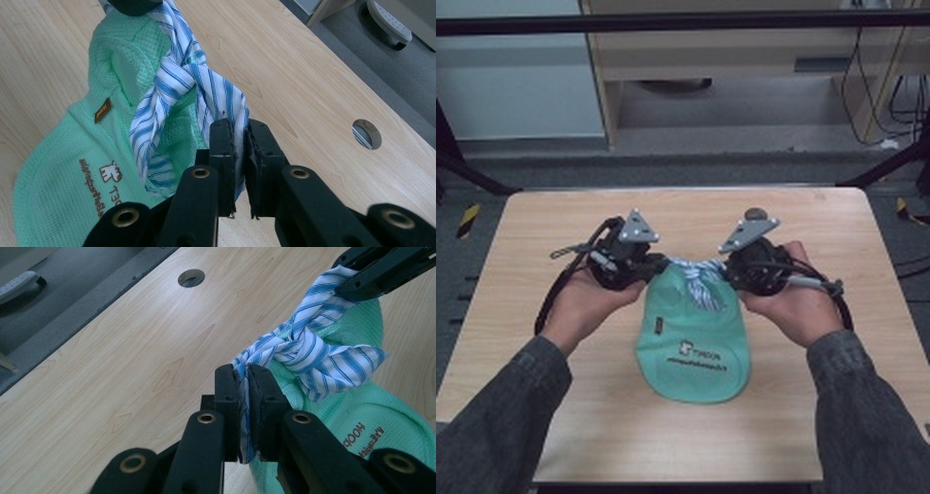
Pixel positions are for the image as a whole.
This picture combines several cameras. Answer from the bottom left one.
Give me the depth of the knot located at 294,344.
10.0 cm
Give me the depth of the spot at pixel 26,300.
132.0 cm
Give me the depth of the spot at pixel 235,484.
22.7 cm
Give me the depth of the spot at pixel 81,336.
35.9 cm
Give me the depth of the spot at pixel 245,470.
23.2 cm
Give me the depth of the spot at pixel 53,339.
113.2 cm
